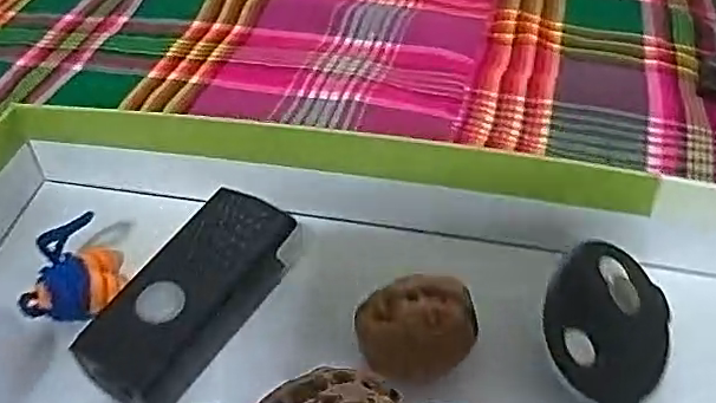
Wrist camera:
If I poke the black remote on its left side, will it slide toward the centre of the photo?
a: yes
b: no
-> a
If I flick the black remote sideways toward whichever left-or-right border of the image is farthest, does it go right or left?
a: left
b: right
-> b
